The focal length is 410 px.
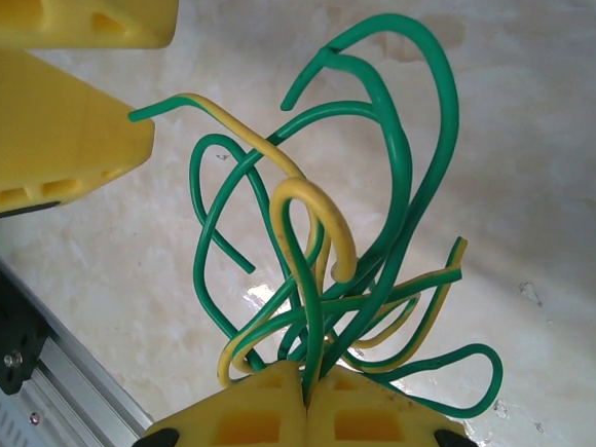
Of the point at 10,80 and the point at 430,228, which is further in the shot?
the point at 430,228

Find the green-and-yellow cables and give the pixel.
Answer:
(369, 239)

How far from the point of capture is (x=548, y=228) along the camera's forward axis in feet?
0.561

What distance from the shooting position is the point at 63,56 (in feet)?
1.054

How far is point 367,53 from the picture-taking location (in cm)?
21.0

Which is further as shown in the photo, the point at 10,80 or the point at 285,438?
the point at 10,80

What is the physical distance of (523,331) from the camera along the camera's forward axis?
0.569 feet

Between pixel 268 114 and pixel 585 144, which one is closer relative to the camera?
pixel 585 144

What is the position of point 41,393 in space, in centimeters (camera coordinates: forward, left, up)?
(31.9, 20.4, -13.5)

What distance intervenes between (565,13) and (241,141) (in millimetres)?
170

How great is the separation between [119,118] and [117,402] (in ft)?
0.761

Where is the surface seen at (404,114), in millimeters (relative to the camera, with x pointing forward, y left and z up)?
(201, -53, 54)

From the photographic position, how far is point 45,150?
0.113 meters

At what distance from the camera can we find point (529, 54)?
17.7cm

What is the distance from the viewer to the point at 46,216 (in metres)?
0.323

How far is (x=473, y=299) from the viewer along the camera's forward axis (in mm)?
183

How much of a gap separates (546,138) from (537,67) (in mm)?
32

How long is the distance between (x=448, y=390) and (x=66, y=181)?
179mm
